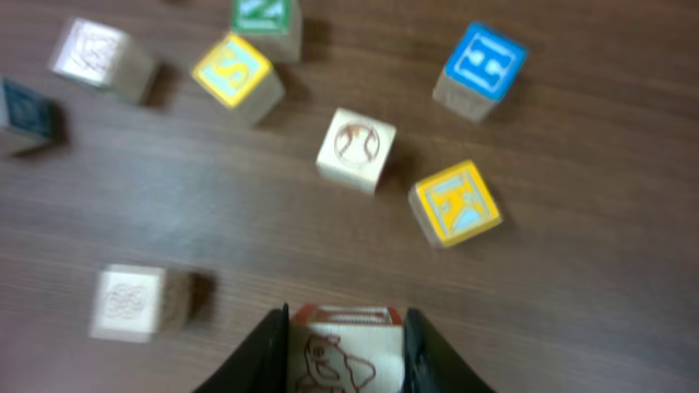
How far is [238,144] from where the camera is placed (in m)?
0.202

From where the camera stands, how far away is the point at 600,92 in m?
0.196

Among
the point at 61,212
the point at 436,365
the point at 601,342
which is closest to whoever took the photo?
the point at 436,365

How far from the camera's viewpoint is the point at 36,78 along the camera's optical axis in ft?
0.704

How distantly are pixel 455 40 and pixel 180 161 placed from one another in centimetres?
17.3

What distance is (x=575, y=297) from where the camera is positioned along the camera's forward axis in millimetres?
182

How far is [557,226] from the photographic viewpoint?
7.37 inches

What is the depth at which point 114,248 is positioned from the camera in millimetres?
198

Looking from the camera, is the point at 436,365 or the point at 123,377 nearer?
the point at 436,365

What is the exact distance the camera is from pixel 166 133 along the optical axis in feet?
0.674

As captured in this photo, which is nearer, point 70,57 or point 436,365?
point 436,365

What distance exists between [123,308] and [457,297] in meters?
0.163

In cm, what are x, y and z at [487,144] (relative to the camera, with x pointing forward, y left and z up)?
(19.5, -7.8, 2.8)

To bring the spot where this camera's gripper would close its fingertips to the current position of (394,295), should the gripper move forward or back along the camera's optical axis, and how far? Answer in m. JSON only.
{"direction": "forward", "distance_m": 0.092}

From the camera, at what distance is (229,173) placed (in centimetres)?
20.0

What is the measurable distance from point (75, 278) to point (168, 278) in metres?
0.071

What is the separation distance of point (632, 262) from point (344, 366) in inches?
7.08

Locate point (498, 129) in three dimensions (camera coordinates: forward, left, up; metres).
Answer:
(0.196, -0.085, 0.037)

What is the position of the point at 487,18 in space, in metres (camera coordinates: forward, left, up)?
(0.206, -0.083, 0.104)

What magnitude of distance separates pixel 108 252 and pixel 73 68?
100 mm

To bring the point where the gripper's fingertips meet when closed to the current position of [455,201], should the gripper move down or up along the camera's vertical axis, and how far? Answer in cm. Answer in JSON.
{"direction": "up", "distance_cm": 3.2}

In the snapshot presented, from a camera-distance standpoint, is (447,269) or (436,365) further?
(447,269)

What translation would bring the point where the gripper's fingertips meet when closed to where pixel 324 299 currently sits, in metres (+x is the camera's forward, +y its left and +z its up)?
(0.093, 0.011, -0.020)

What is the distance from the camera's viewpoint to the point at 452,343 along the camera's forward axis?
0.182m

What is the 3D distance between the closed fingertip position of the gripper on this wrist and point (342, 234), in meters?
0.098

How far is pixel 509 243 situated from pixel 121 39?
231 mm

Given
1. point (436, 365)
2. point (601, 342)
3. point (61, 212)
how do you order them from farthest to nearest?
1. point (61, 212)
2. point (601, 342)
3. point (436, 365)
